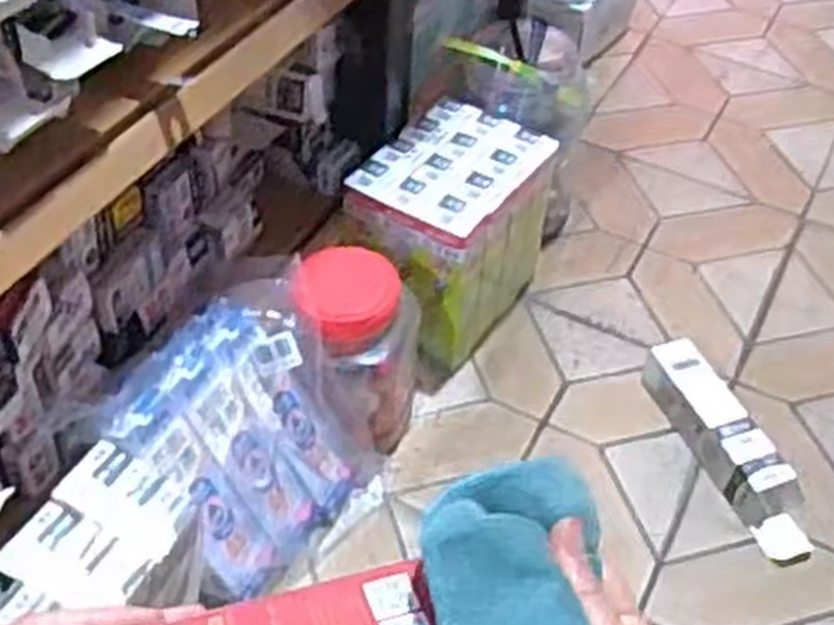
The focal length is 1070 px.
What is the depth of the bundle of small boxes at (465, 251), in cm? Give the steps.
Endpoints: (443, 100), (455, 370)
Physical size: about 27.3 cm
Size in pixels = sqrt((455 - 443)^2 + (370 - 100)^2) = 270 px
Distance from the camera = focal length * physical size / size in pixels = 1070 * 27.3 / 270 = 108.2 cm
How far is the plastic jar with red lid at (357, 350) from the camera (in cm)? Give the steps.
Endpoints: (302, 258), (395, 450)
Physical size: about 19.2 cm
Size in pixels = sqrt((395 - 302)^2 + (450 - 258)^2) = 213 px
Distance from the camera = focal length * physical size / size in pixels = 1070 * 19.2 / 213 = 96.5 cm
